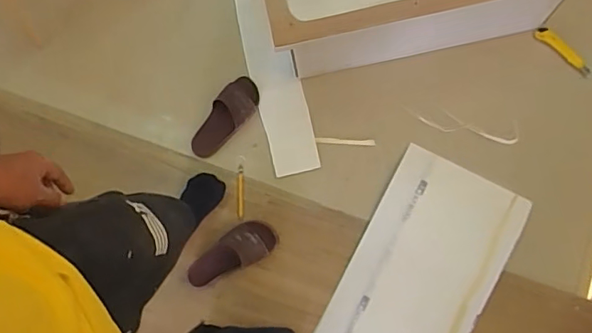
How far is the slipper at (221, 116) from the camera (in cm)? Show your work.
Edge pixels: (255, 84), (192, 151)
True size across the line of sight ≈ 24.3 cm
Size in the image = √((255 − 192)² + (151 − 84)²) = 92 px
Focal length ≈ 510 px
Depth = focal length × true size / size in the image = 510 × 24.3 / 92 = 134.7 cm
